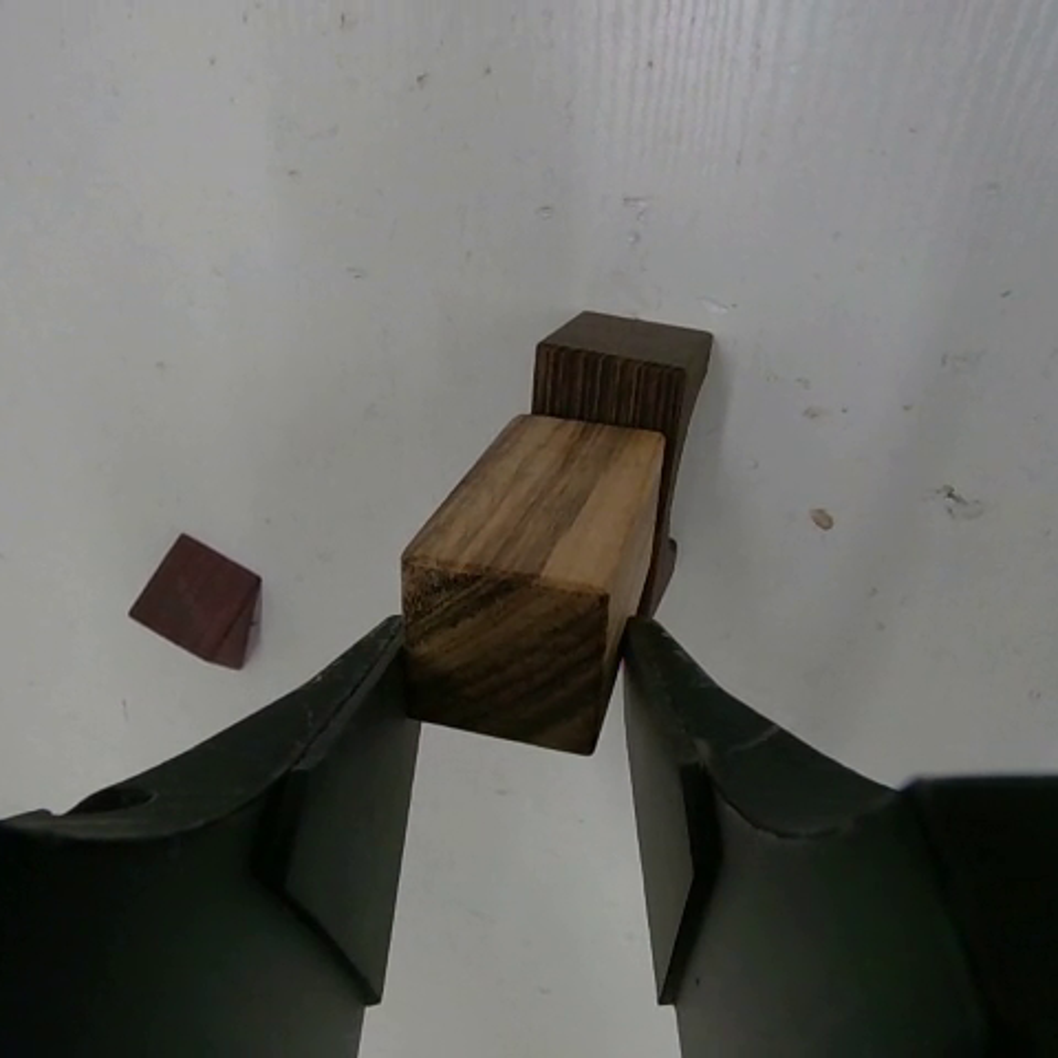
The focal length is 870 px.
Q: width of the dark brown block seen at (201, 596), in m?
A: ~0.032 m
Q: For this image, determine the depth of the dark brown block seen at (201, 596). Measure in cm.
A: ~25.6 cm
